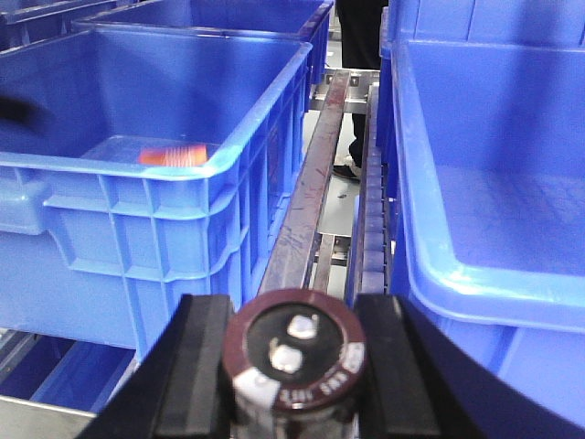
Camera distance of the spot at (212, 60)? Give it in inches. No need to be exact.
24

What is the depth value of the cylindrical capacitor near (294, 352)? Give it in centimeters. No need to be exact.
9

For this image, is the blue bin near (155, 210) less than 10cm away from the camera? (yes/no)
no

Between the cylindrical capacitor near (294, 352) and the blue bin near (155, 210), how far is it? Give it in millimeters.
193

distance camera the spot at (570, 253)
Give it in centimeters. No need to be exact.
46

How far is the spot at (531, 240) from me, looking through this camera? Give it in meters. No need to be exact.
0.48

